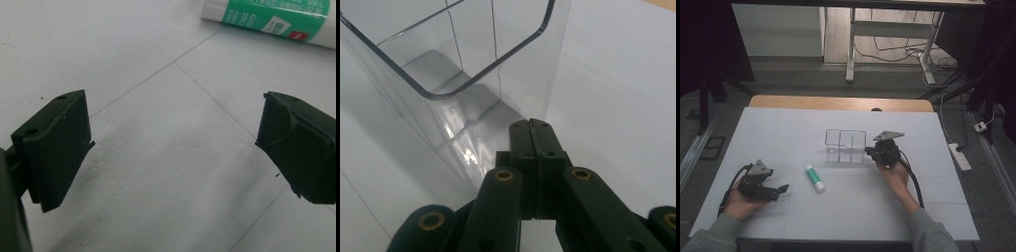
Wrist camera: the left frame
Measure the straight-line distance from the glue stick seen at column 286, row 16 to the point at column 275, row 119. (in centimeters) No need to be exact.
That's roughly 8 centimeters.

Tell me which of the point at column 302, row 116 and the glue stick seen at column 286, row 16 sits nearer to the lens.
The point at column 302, row 116 is the nearer one.

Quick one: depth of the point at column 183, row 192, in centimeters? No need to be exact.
11 centimeters from the camera.

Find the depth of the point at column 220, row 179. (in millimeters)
The depth is 113 millimeters.

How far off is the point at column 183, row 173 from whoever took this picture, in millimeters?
It's 113 millimeters away.

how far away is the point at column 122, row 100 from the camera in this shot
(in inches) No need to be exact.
Depth: 5 inches.

